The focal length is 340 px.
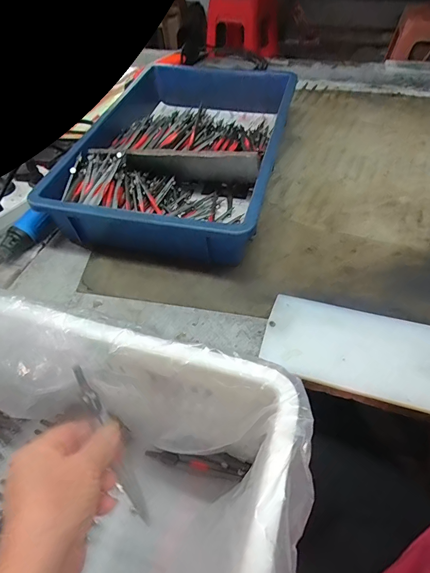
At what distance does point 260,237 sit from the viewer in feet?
1.54

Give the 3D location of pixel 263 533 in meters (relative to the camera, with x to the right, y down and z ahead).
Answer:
(0.026, 0.133, 0.184)

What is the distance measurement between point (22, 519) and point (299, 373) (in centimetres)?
25.1

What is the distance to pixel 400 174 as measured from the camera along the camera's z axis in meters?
0.55

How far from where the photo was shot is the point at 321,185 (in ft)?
1.75

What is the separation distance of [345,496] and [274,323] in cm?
20.4

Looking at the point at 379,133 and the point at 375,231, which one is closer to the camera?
the point at 375,231

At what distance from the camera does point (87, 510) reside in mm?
202

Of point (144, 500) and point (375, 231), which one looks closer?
point (144, 500)

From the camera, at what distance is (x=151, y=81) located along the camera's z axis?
0.68 metres

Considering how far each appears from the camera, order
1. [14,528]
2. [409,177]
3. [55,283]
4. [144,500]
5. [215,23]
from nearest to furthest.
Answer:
[14,528]
[144,500]
[55,283]
[409,177]
[215,23]

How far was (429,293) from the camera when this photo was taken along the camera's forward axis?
0.40 metres

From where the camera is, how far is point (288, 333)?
14.31 inches

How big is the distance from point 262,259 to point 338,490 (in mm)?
279

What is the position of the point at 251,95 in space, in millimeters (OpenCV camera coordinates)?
(71, -377, 672)

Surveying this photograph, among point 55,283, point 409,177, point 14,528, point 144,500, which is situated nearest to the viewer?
point 14,528

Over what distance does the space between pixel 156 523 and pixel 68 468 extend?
0.750ft

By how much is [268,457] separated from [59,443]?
14.7cm

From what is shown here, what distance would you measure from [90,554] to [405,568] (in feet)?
1.03

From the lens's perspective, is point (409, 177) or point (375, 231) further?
point (409, 177)

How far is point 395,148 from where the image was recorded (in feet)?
1.93

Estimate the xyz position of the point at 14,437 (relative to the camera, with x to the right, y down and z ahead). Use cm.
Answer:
(-26.9, 20.3, 45.9)

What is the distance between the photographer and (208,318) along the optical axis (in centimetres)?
39.3
